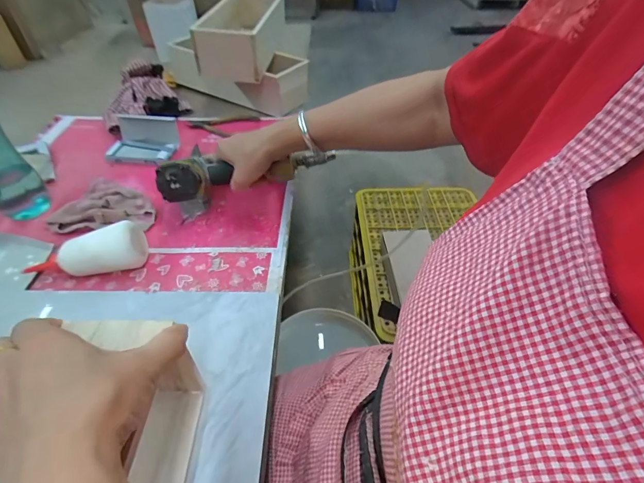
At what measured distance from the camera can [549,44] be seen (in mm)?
228

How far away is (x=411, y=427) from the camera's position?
169mm

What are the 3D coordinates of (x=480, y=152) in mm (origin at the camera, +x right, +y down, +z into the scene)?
(151, -85, 340)

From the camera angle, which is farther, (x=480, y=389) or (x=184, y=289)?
(x=184, y=289)

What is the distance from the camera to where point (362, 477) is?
289mm

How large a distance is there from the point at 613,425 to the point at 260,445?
0.29m

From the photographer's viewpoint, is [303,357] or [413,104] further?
[303,357]

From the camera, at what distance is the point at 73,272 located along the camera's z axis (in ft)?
1.56

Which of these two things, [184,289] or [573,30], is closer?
[573,30]

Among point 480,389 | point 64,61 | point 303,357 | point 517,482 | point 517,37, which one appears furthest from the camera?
point 64,61

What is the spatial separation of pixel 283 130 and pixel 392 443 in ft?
1.21

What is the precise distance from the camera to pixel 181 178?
19.63 inches

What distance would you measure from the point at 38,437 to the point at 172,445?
0.20m

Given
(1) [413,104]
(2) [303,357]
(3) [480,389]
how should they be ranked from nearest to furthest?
(3) [480,389]
(1) [413,104]
(2) [303,357]

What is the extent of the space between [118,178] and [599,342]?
765 mm

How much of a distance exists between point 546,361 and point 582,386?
1.5cm

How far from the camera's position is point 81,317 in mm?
419

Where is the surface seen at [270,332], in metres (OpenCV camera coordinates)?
(-0.060, 0.107, 0.420)

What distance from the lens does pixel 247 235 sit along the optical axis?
0.54 meters

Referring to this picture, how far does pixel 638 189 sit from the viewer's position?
143mm

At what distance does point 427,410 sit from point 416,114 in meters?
0.32

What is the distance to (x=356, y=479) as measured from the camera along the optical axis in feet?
0.97

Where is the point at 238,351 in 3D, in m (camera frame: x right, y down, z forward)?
(-0.093, 0.123, 0.398)
